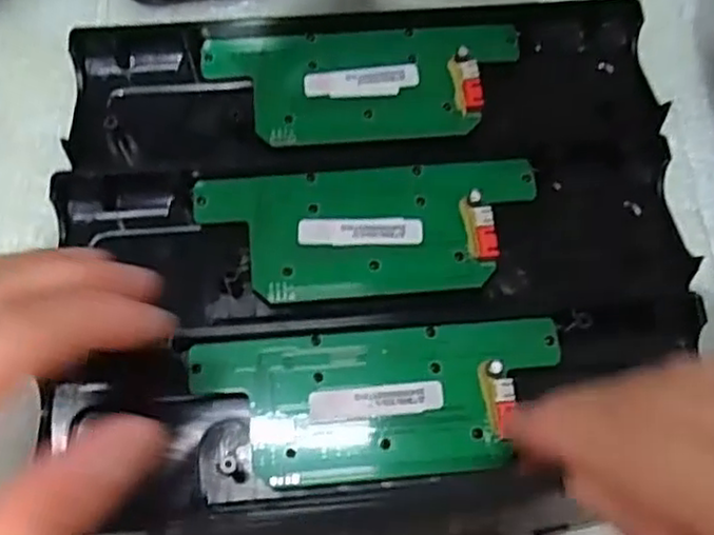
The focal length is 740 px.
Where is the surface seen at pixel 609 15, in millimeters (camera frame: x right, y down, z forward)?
(113, -114, 335)

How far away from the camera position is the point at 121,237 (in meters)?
0.30

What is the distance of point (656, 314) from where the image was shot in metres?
0.29

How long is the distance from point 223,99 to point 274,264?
0.08 m

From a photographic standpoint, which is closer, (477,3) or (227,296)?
(227,296)

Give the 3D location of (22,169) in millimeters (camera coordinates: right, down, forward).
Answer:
(-142, -42, 312)

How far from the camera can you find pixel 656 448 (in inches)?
7.22

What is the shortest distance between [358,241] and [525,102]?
0.325 feet

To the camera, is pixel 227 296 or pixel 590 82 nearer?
pixel 227 296

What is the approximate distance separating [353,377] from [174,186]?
108 mm

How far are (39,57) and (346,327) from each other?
0.623 ft

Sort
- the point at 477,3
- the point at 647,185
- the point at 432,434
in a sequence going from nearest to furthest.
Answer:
the point at 432,434, the point at 647,185, the point at 477,3

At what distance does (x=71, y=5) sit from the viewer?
0.35 meters

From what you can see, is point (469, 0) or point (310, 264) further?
point (469, 0)

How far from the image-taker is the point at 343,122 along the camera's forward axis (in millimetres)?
315

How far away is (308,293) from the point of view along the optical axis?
287mm

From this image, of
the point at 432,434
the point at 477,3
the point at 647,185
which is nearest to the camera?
the point at 432,434

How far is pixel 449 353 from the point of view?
28.1cm

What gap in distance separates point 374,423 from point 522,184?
0.380 ft

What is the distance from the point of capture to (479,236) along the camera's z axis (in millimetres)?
293

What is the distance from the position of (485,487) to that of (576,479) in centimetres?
5.5

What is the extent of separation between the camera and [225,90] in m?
0.32

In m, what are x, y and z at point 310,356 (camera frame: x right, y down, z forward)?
(-0.018, 0.034, 0.279)
